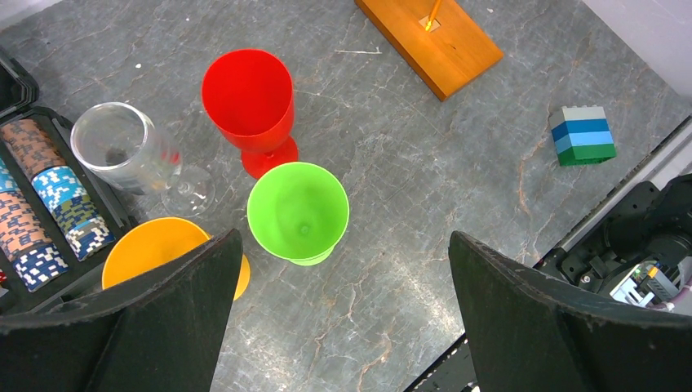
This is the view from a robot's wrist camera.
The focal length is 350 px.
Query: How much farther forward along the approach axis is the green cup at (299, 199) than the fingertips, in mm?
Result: 147 millimetres
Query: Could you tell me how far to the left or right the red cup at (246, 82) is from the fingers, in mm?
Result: 101 millimetres to the left
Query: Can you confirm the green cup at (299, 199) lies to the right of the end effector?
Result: nope
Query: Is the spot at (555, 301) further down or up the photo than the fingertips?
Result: down
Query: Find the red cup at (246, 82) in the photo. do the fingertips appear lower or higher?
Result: lower
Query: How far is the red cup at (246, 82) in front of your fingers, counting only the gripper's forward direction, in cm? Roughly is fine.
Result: 23 centimetres
